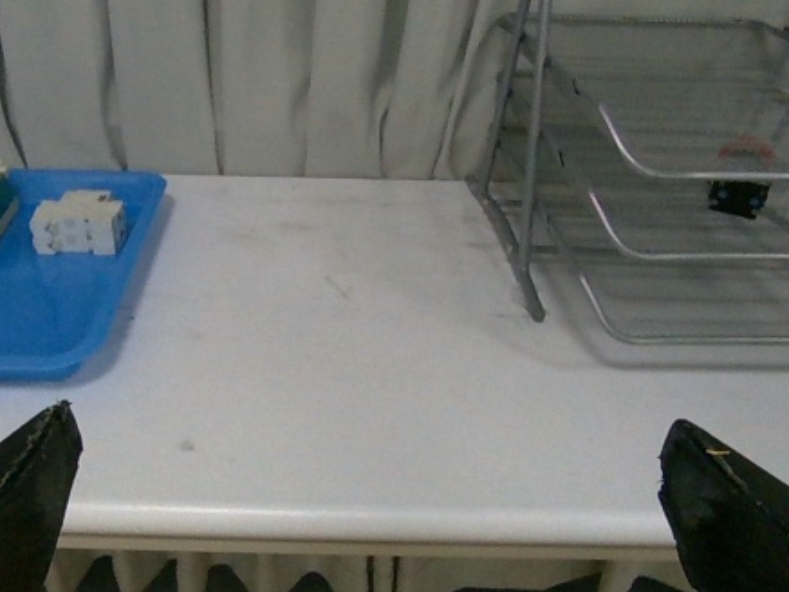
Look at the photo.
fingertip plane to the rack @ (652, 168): 342 millimeters.
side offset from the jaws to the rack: Right by 217 millimeters.
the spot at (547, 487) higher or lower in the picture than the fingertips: Lower.
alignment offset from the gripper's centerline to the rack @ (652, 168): Right by 217 millimeters, down by 106 millimeters.
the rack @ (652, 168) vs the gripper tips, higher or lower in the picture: Higher.
